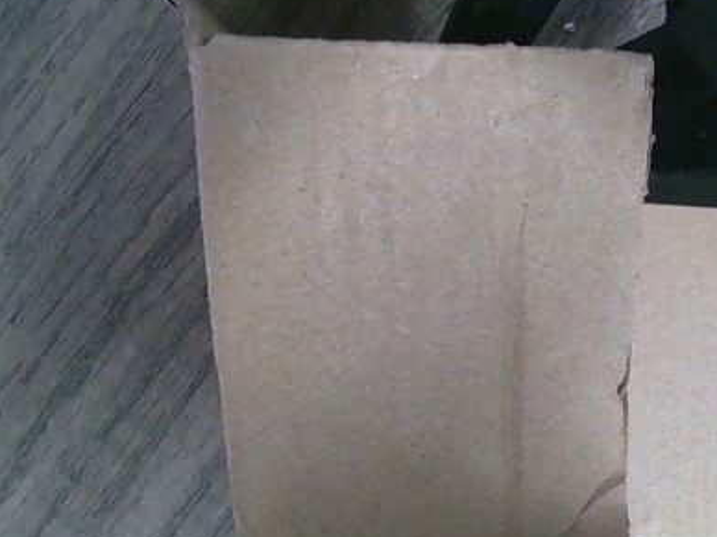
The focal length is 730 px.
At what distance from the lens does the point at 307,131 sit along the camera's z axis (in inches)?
2.93

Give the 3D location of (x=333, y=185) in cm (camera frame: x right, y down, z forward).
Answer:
(-0.2, -0.8, 7.5)

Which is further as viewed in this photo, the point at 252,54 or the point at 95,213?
the point at 95,213

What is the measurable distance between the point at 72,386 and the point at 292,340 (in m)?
0.111

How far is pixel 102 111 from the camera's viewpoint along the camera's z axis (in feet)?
0.550

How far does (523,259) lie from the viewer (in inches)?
3.02

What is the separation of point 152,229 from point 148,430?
45 millimetres

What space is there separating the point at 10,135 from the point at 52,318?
4.0 cm

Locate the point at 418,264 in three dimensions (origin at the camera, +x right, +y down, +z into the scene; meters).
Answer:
(0.006, 0.000, 0.076)

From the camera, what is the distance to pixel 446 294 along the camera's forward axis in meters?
0.076

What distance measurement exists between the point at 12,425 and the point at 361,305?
12.6 cm

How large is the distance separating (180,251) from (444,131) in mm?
106

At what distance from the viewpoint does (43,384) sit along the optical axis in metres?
0.169

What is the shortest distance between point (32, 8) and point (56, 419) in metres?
0.089

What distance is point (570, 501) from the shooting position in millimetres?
82

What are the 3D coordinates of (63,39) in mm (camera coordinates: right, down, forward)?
(-62, -49, 168)

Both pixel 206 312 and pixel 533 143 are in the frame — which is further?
pixel 206 312

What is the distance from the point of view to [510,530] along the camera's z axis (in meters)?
0.081

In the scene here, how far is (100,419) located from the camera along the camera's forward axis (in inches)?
6.65

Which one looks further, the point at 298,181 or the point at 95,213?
the point at 95,213

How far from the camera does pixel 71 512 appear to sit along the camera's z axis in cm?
17.0
